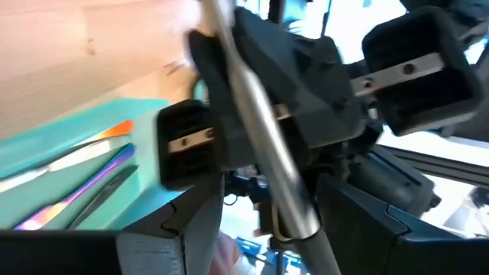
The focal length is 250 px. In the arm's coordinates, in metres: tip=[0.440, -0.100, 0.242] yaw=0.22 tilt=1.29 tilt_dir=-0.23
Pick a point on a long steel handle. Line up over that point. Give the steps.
Long steel handle: pixel (260, 130)
Spot straight below the gripper: left of the image
Offset right in the image ~ 0.017 m
Offset up in the image ~ 0.015 m
Image right, in the arm's axes = (cos(yaw), sin(yaw)) = (cos(0.22), sin(0.22)) = (0.976, 0.218)
Image up, in the arm's axes = (-sin(yaw), cos(yaw)) = (-0.218, 0.976)
Move = offset right * image right + offset up * image up = 0.017 * (0.976, 0.218) + 0.015 * (-0.218, 0.976) = (0.013, 0.018) m
New position = tip + move = (0.440, -0.100) + (0.013, 0.018) = (0.453, -0.082) m
Length of the move = sqrt(0.013**2 + 0.018**2) = 0.022 m
Already lined up (within 0.02 m)? 0.022 >= 0.02, so no
